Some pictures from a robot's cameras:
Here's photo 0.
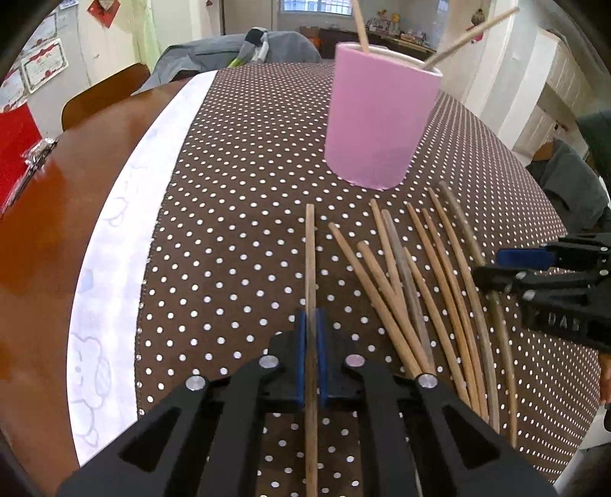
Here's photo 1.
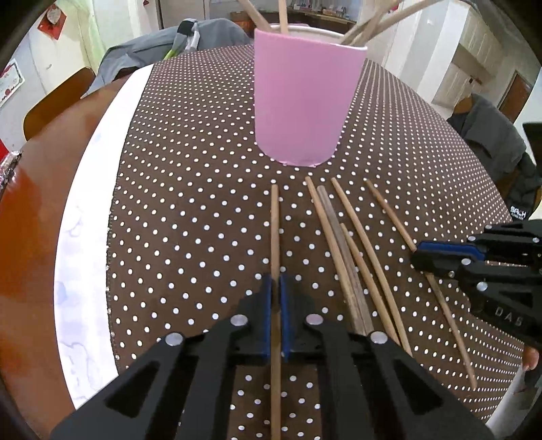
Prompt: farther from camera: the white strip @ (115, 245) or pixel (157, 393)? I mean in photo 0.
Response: The white strip @ (115, 245) is more distant.

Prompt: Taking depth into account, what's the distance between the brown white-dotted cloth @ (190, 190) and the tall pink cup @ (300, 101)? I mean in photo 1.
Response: Just about 10.5 cm.

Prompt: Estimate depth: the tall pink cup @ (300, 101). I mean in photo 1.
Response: The tall pink cup @ (300, 101) sits about 11.4 cm away.

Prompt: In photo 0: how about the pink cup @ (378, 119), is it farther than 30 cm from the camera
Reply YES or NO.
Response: NO.

